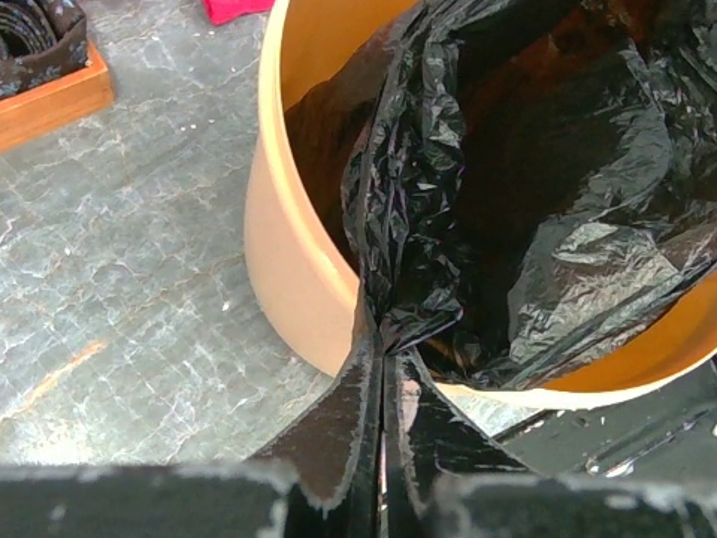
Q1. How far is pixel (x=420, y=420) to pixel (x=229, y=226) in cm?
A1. 38.4

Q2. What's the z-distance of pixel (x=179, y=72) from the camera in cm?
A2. 47.2

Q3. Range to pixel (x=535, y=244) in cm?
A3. 13.4

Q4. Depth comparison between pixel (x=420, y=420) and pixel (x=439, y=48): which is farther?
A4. pixel (x=439, y=48)

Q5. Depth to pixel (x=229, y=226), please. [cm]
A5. 45.9

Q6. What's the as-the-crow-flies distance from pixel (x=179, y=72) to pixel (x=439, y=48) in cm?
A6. 37.3

